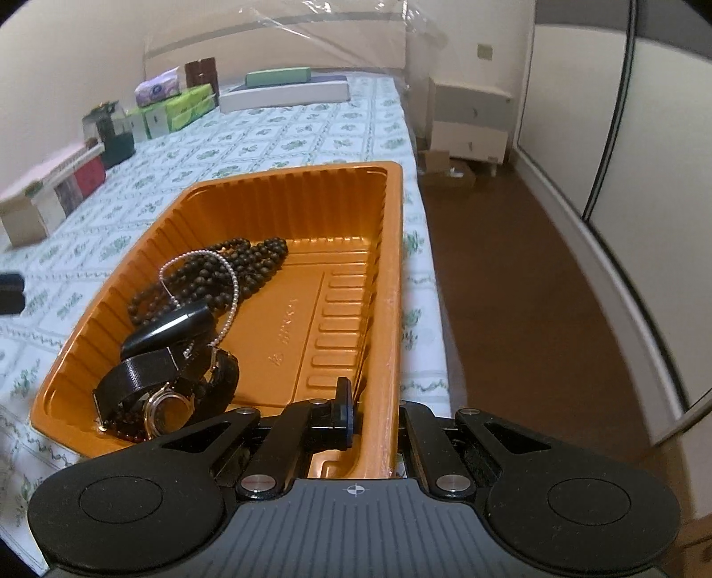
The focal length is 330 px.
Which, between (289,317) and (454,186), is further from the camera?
(454,186)

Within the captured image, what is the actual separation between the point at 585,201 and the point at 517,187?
0.522m

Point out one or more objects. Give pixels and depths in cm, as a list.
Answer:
- dark strap [134,374]: 14.2 cm
- flat white box [285,96]: 72.7 cm
- orange tray [223,196]: 28.1 cm
- green-and-white floral cloth [285,129]: 58.6 cm
- wristwatch [167,411]: 14.8 cm

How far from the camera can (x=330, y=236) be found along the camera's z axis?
0.297m

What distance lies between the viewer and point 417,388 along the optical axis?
8.01 inches

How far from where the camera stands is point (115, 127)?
53.7 centimetres

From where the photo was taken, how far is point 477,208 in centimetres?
137.7

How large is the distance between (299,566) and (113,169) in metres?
0.827

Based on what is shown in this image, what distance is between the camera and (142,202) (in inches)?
15.89

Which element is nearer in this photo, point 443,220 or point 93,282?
point 93,282

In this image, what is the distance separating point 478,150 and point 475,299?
36.16 inches

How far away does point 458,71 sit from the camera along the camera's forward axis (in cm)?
142.8

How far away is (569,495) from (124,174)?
0.738 m

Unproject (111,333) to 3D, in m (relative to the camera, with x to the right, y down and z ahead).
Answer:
(-0.168, 0.018, 0.184)

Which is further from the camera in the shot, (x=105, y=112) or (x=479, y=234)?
(x=479, y=234)

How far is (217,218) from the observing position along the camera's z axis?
0.294m

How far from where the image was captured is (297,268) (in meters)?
0.270

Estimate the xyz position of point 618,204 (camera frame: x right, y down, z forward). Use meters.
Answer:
(0.917, -0.360, 0.849)
